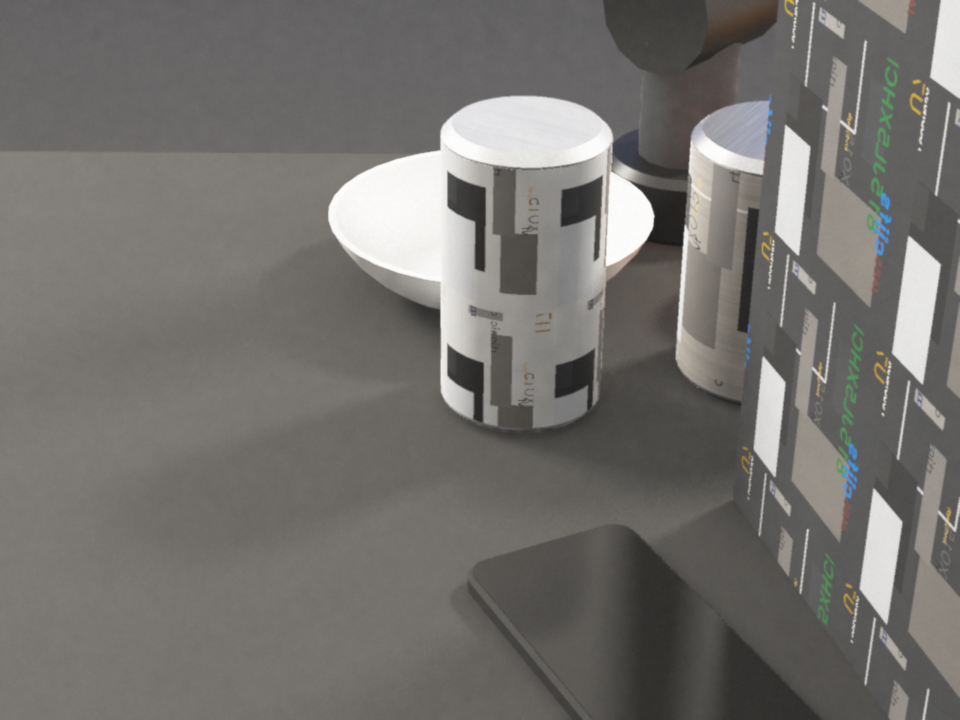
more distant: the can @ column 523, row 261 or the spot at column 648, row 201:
spot at column 648, row 201
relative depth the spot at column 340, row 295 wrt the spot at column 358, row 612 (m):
0.208
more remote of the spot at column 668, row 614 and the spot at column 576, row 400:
spot at column 576, row 400
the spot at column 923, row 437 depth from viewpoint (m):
0.537
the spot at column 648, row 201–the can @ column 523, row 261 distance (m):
0.199
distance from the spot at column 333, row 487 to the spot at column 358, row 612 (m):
0.080
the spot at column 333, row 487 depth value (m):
0.699
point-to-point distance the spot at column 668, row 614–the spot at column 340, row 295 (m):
0.280
